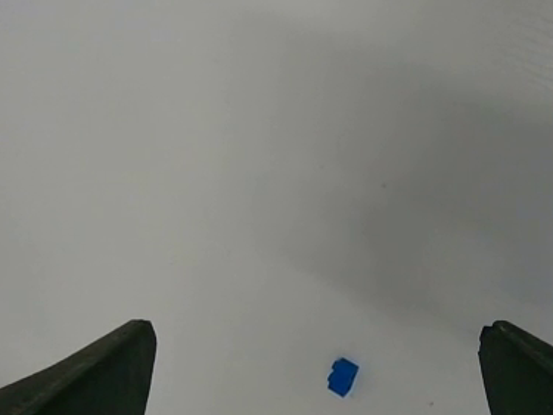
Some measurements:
Prompt: distance left right from fingers to the tiny blue lego near 342,374? In cm, please. Round it.
Response: right: 1

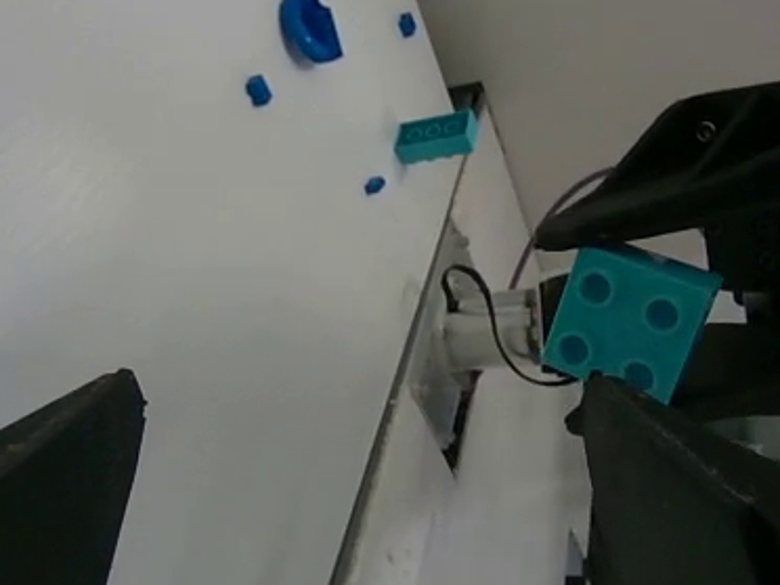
Prompt: distance left right from fingers to the teal brick near 630,319? In cm, please. Round it.
Response: right: 6

